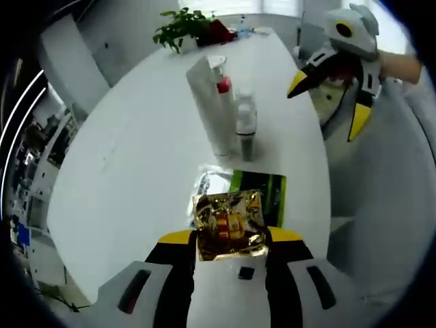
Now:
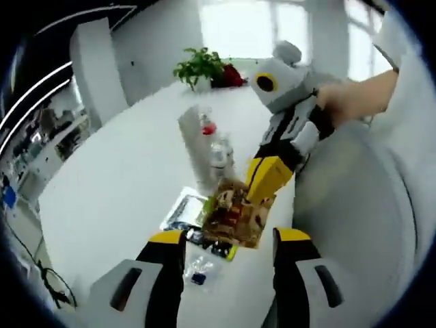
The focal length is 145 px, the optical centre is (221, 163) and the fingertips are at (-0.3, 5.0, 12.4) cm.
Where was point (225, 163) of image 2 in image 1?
[254, 127]
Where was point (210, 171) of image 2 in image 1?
[234, 139]
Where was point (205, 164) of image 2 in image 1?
[226, 130]
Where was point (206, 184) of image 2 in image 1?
[229, 156]
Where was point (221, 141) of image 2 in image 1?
[247, 99]
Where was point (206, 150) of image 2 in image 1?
[226, 113]
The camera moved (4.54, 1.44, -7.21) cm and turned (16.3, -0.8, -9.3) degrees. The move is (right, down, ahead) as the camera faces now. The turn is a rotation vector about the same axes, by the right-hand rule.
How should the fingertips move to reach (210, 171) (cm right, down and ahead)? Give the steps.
In image 1: (234, 139)
Lens distortion: small
Corrected for the turn = (234, 139) rotated by (-16.3, 0.8, 9.3) degrees = (236, 183)
Shift in x = 236 - 210 = 26 px
Pixels from centre = 236 - 221 = 15 px
Depth = (focal length * move right - pixels from centre * move ahead) / shift = (145 * 4.54 - 15 * (-7.21)) / 26 = (658.3 - (-108.15)) / 26 = 766.45 / 26 = 29.5 cm
Right of the camera = (x - centre x) * depth / focal length = (210 - 221) * 29.5 / 145 = -2.2 cm
Down from the camera = (y - centre y) * depth / focal length = (171 - 163) * 29.5 / 145 = 1.6 cm
From the fingertips = (right, down, depth) - fingertips = (-2.2, 1.6, 29.5) - (-0.3, 5.0, 12.4) = (-1.9, -3.4, 17.1) cm
Between the fingers? no
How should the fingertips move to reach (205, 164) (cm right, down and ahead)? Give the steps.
In image 1: (226, 130)
Lens distortion: small
Corrected for the turn = (226, 130) rotated by (-16.3, 0.8, 9.3) degrees = (230, 173)
Shift in x = 230 - 205 = 25 px
Pixels from centre = 230 - 221 = 9 px
Depth = (focal length * move right - pixels from centre * move ahead) / shift = (145 * 4.54 - 9 * (-7.21)) / 25 = (658.3 - (-64.89)) / 25 = 723.19 / 25 = 28.9 cm
Right of the camera = (x - centre x) * depth / focal length = (205 - 221) * 28.9 / 145 = -3.2 cm
Down from the camera = (y - centre y) * depth / focal length = (164 - 163) * 28.9 / 145 = 0.2 cm
From the fingertips = (right, down, depth) - fingertips = (-3.2, 0.2, 28.9) - (-0.3, 5.0, 12.4) = (-2.9, -4.8, 16.5) cm
Between the fingers? no
